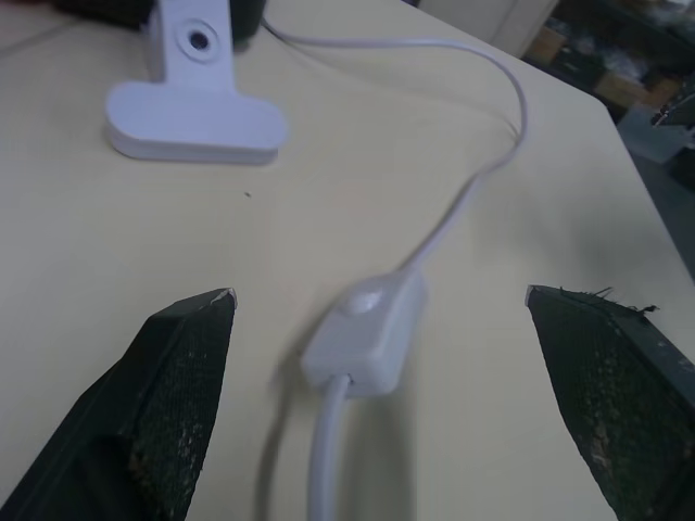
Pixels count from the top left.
camera-nearest of the spot at (319, 450) and the spot at (379, 447): the spot at (319, 450)
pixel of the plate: not in view
the spot at (498, 252) depth: 23.0 cm
pixel of the switch: (365, 331)
